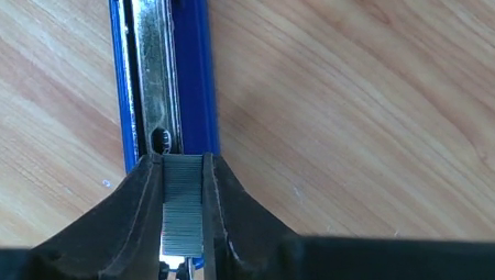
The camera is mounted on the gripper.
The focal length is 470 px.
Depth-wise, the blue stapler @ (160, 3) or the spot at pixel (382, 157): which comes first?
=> The blue stapler @ (160, 3)
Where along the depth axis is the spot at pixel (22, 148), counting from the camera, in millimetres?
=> 179 mm
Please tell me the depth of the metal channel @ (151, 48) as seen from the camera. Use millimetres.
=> 143 mm
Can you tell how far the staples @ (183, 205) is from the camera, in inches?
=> 5.6 in
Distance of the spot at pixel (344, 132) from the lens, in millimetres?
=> 182 mm
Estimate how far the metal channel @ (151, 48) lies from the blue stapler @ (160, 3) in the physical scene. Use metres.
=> 0.014 m
